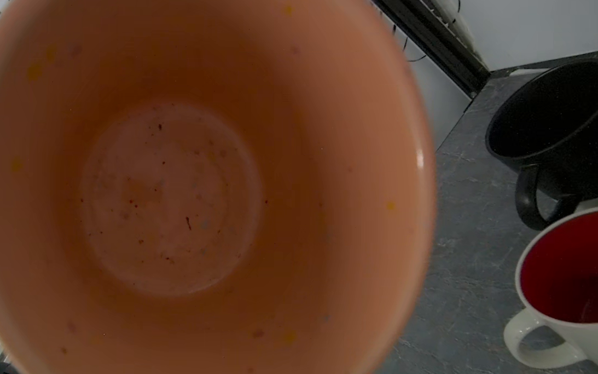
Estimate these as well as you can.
Prompt: Estimate the distance that separates pixel [521, 367] and pixel [424, 366].
Options: 7 inches | 3 inches | 2 inches
Response: 3 inches

Prompt: Estimate the distance that separates pixel [590, 189] and pixel [457, 6].
Options: 23 inches | 14 inches | 9 inches | 6 inches
Response: 14 inches

Prompt: Estimate the distance that separates pixel [592, 344] and pixel [500, 337].
Options: 18 inches | 9 inches | 4 inches | 35 inches
Response: 4 inches

